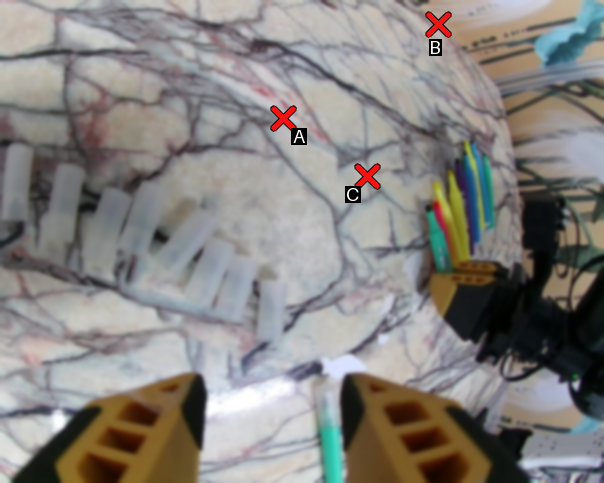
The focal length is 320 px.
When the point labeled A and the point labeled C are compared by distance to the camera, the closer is the point labeled A.
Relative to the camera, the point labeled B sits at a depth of 41 cm.
